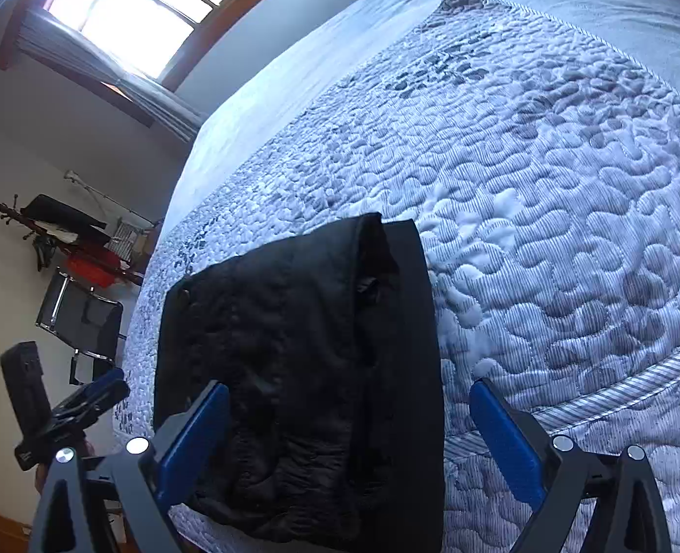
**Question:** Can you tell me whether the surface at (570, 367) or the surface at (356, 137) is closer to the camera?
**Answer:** The surface at (570, 367).

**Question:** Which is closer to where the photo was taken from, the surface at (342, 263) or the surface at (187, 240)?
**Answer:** The surface at (342, 263).

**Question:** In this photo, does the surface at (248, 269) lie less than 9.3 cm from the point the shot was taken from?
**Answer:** No.

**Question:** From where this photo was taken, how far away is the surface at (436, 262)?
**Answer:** About 20 cm.

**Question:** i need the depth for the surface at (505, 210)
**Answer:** About 18 cm.

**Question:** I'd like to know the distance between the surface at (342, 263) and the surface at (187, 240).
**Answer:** About 63 cm.

